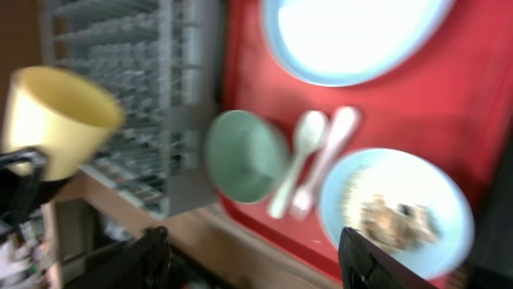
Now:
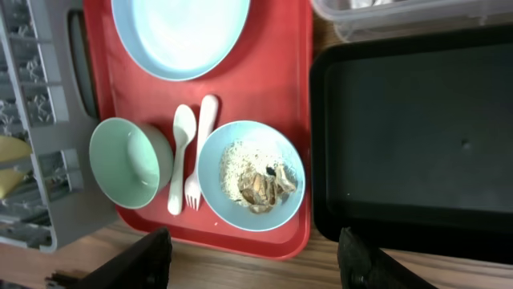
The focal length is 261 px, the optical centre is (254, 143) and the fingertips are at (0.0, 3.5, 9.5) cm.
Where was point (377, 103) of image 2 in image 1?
out of view
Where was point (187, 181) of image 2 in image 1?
[298, 190]
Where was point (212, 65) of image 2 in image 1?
[363, 76]
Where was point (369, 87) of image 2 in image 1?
out of view
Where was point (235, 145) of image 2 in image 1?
[366, 169]
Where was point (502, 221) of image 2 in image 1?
out of view
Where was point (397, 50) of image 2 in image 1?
out of view
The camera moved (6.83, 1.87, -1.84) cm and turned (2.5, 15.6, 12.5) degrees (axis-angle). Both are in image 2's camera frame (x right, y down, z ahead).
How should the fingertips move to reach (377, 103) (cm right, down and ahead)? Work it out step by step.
In image 1: out of view, so can't triangulate
Estimated depth ≈ 25.3 cm
Right of the camera = (x - centre x) · depth / focal length = (377 - 254) · 25.3 / 261 = 11.9 cm
Down from the camera = (y - centre y) · depth / focal length = (103 - 143) · 25.3 / 261 = -3.9 cm
From the fingertips = (right, down, depth) - fingertips = (11.9, -3.9, 25.3) - (0.0, 3.5, 9.5) = (11.9, -7.4, 15.8) cm
Between the fingers? no
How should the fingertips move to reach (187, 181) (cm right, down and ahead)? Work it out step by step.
In image 1: (298, 190)
Lens distortion: small
Without the rotation = (298, 190) rotated by (-2.5, -15.6, -12.5) degrees = (237, 198)
Shift in x = 237 - 187 = 50 px
Pixels from centre = 237 - 254 = -17 px
Depth = (focal length · move right - pixels from centre · move ahead) / shift = (261 · 6.83 - (-17) · (-1.84)) / 50 = (1782.63 - 31.28) / 50 = 1751.35 / 50 = 35.0 cm
Right of the camera = (x - centre x) · depth / focal length = (187 - 254) · 35.0 / 261 = -9.0 cm
Down from the camera = (y - centre y) · depth / focal length = (181 - 143) · 35.0 / 261 = 5.1 cm
From the fingertips = (right, down, depth) - fingertips = (-9.0, 5.1, 35.0) - (0.0, 3.5, 9.5) = (-9.0, 1.6, 25.5) cm
Between the fingers? no
